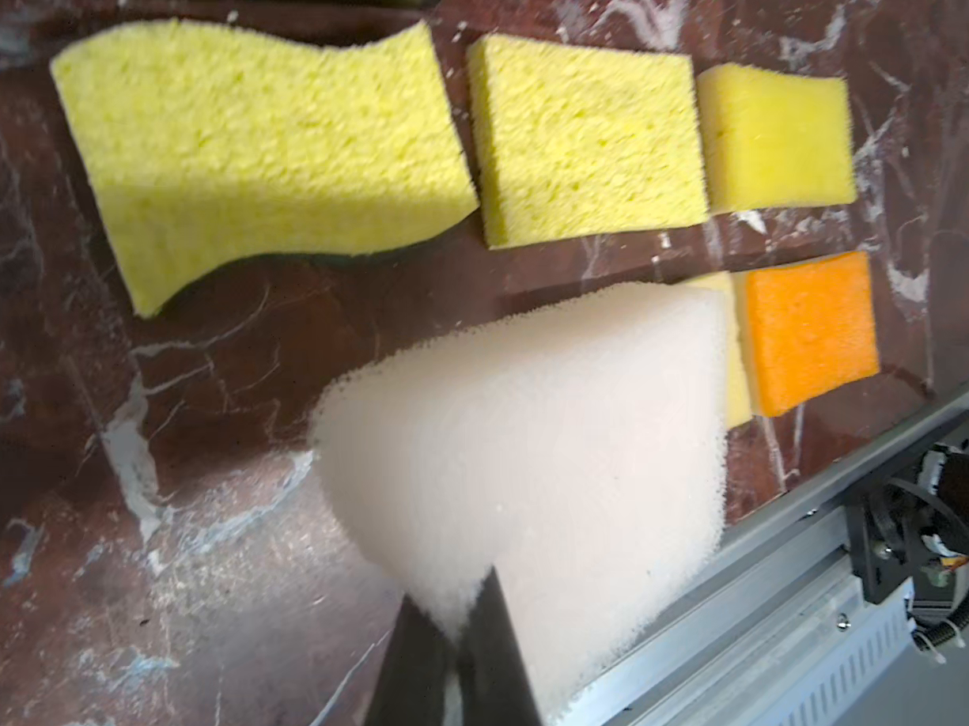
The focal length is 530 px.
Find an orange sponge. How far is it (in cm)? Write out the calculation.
Pixel: (808, 310)
Opposite edges: (798, 264), (822, 393)
Size in pixels = sqrt((822 - 798)^2 + (393 - 264)^2) = 131 px
Actual size ≈ 6.9 cm
Distance from the camera = focal length * actual size / size in pixels = 530 * 6.9 / 131 = 27.9 cm
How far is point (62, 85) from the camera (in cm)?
13.4
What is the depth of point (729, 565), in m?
0.283
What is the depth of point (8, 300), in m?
0.144
